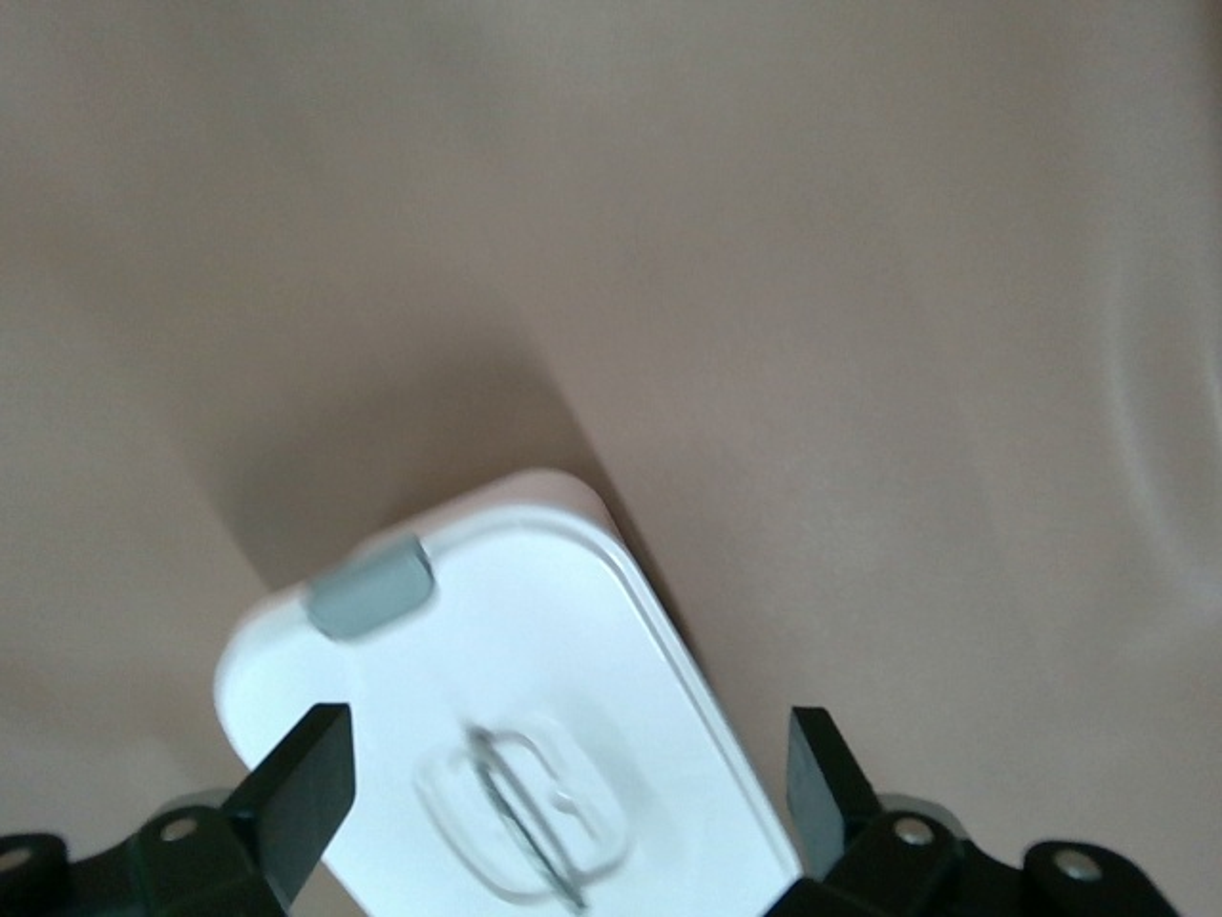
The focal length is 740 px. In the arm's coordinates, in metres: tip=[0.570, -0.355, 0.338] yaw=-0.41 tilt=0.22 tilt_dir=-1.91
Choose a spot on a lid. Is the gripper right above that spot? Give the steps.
Lid: pixel (554, 652)
Going straight down, the gripper lands at: (591, 403)
Offset right in the image ≈ -0.019 m
Offset up in the image ≈ -0.092 m
Image right, in the arm's axes = (cos(yaw), sin(yaw)) = (cos(-0.41), sin(-0.41)) = (0.917, -0.399)
Image up, in the arm's axes = (-sin(yaw), cos(yaw)) = (0.399, 0.917)
Move = offset right × image right + offset up × image up = -0.019 × (0.917, -0.399) + (-0.092) × (0.399, 0.917) = (-0.054, -0.077) m
Goal = tip + move = (0.570, -0.355) + (-0.054, -0.077) = (0.516, -0.432) m
Distance to move = √((-0.054)² + (-0.077)²) = 0.094 m
Lined up (within 0.02 m)? 0.094 ≥ 0.02, so no
